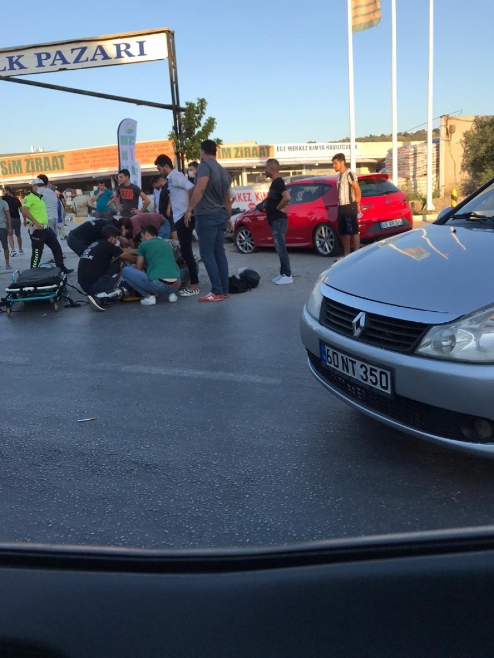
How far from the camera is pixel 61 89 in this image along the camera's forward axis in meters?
12.1

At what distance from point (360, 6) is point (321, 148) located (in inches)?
1070

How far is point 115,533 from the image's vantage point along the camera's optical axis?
250cm

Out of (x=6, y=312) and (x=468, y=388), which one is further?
(x=6, y=312)

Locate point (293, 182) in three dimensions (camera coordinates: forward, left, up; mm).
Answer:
(11688, -924, 2891)

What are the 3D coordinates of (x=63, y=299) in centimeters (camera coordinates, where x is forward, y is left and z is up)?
(822, 255, 41)

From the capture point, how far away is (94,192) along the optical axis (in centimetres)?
3091

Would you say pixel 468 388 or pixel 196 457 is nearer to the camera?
pixel 468 388

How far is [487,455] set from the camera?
2387mm

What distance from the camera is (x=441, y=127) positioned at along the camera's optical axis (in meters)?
21.7

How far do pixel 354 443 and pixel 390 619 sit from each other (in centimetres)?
220

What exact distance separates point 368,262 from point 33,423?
2.36m

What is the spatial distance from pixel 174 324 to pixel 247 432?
316cm

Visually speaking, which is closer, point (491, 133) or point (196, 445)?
point (196, 445)

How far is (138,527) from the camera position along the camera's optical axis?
2.55 meters

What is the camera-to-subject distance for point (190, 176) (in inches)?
449

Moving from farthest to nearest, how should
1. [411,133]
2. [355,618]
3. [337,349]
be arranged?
[411,133], [337,349], [355,618]

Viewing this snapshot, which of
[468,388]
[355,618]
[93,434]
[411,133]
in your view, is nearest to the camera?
[355,618]

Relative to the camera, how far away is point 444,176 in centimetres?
2220

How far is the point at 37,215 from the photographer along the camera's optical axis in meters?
9.45

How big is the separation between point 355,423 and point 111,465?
140 cm

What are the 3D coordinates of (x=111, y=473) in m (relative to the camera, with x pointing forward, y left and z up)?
(3.08, 0.70, -0.75)
